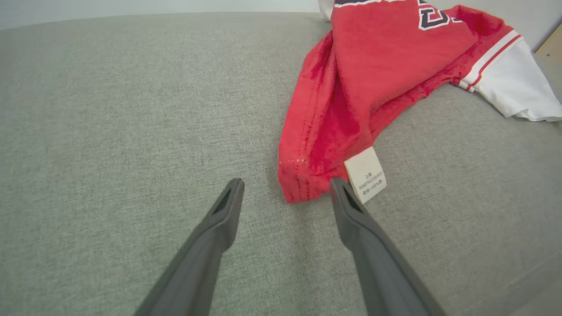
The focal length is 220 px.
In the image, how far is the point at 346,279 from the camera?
4.54 inches

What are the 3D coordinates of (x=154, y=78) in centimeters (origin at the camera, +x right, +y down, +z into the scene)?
(-10.8, -6.3, 18.5)

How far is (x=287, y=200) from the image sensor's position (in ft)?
0.426

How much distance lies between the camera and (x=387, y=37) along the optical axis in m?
0.189

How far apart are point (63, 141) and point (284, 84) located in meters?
0.166

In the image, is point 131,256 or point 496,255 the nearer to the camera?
point 131,256

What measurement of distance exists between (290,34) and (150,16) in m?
0.200

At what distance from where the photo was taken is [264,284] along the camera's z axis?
4.25 inches

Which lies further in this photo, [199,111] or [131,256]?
[199,111]

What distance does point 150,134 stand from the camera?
14.8cm

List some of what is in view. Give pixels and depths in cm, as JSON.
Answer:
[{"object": "white care label", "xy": [365, 174], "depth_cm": 14.0}]

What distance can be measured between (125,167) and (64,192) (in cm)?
3.4

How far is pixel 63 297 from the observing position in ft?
0.301

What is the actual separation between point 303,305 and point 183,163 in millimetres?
105

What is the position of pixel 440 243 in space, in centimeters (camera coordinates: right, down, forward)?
(10.0, 5.8, 13.2)

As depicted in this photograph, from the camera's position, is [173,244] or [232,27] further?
[232,27]

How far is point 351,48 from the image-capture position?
17.3cm

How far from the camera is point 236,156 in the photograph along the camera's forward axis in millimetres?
144
